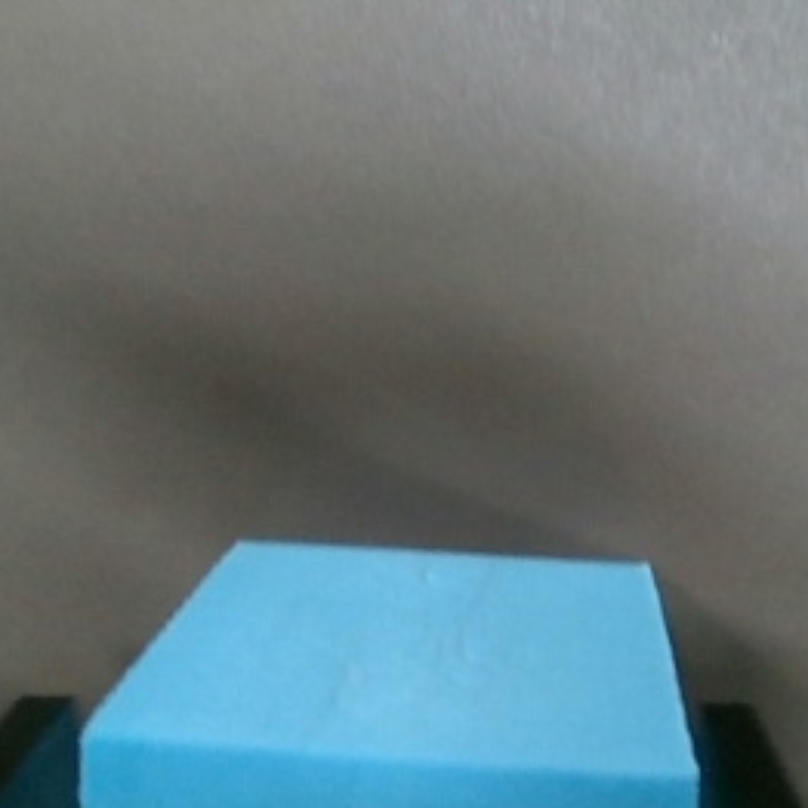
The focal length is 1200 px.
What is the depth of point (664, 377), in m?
0.170
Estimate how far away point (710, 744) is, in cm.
14.1
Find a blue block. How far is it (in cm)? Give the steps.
Pixel: (396, 784)
Opposite edges: (84, 778), (695, 778)
Apparent size = 695 - 84 = 611 px
True size ≈ 6.2 cm
Distance from the camera = focal length × true size / apparent size = 1200 × 6.2 / 611 = 12.2 cm
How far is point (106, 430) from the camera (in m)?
0.176
